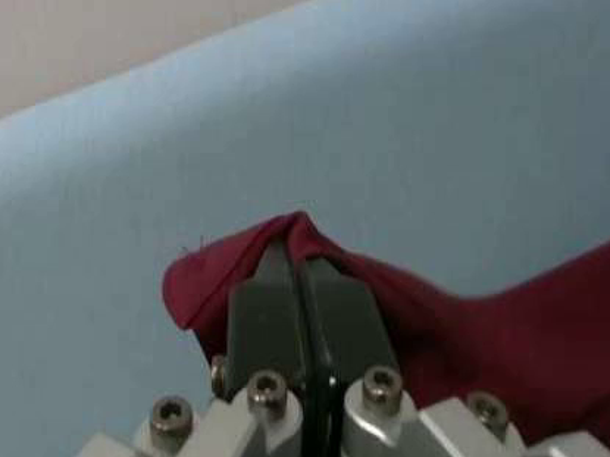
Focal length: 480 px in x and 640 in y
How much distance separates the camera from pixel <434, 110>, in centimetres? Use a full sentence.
Seen from the camera, pixel <434, 110> lies at a depth of 49.5 centimetres.

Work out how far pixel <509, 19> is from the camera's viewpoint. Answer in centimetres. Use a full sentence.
Pixel <509, 19> lies at roughly 49.6 centimetres from the camera.

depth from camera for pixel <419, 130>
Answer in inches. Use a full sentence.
The depth of pixel <419, 130> is 19.5 inches.

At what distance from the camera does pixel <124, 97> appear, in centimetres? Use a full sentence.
In camera coordinates, pixel <124, 97> has a depth of 44.4 centimetres.

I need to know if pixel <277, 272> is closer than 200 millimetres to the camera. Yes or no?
yes

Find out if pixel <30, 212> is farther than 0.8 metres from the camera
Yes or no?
no

